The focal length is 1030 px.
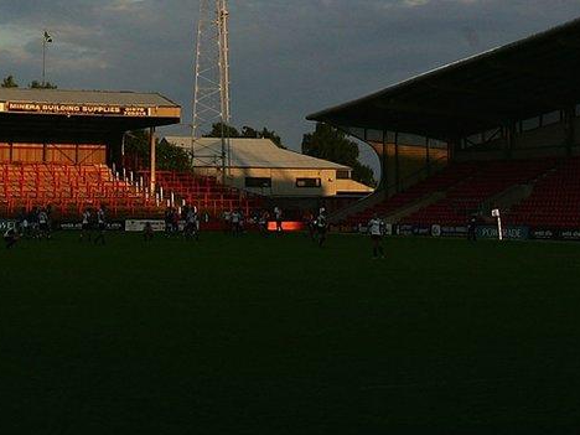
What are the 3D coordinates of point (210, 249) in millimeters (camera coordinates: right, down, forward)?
(-3069, 1237, 39320)

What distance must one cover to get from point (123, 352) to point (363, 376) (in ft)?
9.46

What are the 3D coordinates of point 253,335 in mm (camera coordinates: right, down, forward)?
(-457, 1473, 12821)

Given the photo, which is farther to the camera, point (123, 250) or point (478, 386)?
point (123, 250)

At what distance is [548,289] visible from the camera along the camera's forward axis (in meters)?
20.6

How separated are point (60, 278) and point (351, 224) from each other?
47.2m

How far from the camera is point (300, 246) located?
4436cm

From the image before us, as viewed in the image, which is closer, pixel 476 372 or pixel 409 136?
pixel 476 372

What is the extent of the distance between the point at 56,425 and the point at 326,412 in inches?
83.4

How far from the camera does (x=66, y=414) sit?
7942 millimetres

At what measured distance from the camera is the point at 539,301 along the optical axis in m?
17.8

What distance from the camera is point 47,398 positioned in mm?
8577

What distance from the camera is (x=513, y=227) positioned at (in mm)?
55007

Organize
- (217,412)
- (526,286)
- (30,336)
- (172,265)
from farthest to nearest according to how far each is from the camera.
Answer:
(172,265)
(526,286)
(30,336)
(217,412)

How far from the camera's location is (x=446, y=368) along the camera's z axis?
33.9 feet

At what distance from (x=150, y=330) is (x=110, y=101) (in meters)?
61.1

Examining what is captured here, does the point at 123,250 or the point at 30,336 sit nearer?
the point at 30,336

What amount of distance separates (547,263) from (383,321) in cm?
1738

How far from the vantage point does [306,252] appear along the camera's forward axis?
38.1 m

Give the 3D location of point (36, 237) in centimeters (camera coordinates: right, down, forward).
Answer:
(-1269, 99, 5112)

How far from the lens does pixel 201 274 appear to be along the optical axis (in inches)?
960

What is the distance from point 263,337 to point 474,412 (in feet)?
15.5

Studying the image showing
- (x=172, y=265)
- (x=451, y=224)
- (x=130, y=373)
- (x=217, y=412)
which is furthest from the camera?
(x=451, y=224)
